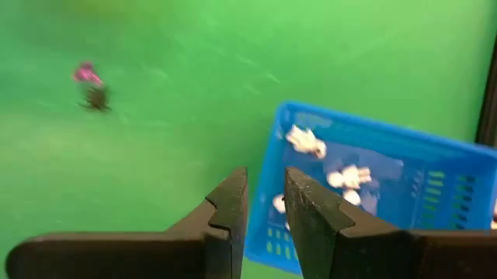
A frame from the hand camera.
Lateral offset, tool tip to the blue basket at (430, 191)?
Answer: 0.142 metres right
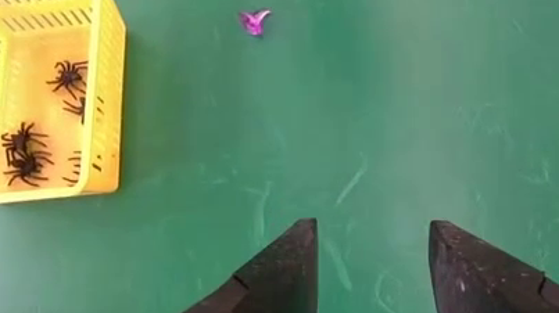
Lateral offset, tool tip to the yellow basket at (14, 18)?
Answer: 0.235 metres left
